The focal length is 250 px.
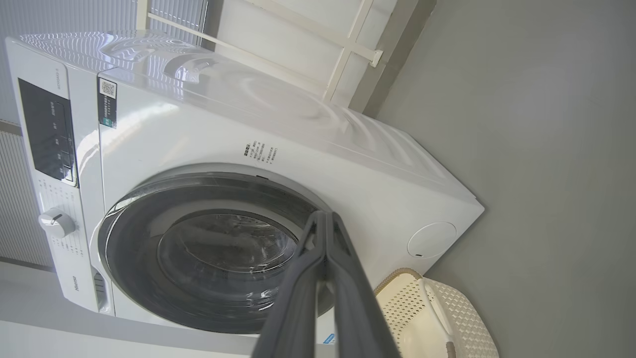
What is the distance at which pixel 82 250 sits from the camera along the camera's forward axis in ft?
1.431

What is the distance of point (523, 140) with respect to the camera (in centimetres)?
44.1

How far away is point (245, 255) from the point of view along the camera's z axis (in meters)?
0.563

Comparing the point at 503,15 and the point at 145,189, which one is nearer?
the point at 145,189

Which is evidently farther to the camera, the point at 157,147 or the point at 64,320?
the point at 64,320

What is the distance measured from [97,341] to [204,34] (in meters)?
1.651

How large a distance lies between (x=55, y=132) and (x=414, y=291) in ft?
2.235

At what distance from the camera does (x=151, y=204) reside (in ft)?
1.157

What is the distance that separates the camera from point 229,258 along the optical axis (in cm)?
56.3

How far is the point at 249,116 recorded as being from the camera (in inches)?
14.46

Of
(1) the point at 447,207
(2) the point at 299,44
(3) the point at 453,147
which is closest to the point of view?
(1) the point at 447,207

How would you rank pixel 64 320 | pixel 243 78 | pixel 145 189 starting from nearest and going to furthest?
pixel 145 189 → pixel 243 78 → pixel 64 320

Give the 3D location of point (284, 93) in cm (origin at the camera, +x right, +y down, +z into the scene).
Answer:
(-7.2, -19.0, 54.6)

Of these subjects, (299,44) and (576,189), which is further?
(299,44)

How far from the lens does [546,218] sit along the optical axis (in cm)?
37.3

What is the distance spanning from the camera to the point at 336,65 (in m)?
0.999

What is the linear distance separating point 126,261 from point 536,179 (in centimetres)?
71.5

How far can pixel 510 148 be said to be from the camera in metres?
0.463

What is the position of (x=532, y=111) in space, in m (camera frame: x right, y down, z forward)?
(0.398, -0.125, 0.439)

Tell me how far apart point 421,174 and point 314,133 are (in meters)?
0.215

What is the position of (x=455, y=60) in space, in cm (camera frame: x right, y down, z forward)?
(39.7, -33.8, 68.8)

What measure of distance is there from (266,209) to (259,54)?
832mm

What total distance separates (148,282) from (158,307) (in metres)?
0.071
